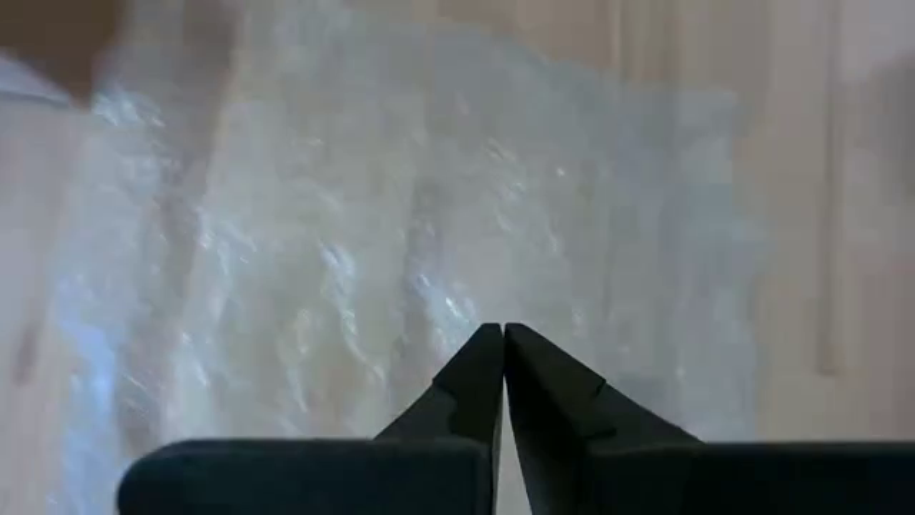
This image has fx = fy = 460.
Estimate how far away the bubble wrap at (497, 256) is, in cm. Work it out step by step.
Physical size ≈ 33.8 cm
Endpoints: (57, 256), (752, 256)
Size in pixels = 752 - 57 = 695 px
Depth = focal length * physical size / size in pixels = 460 * 33.8 / 695 = 22.4 cm
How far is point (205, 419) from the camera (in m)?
0.20
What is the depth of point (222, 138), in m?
0.22
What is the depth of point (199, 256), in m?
0.21
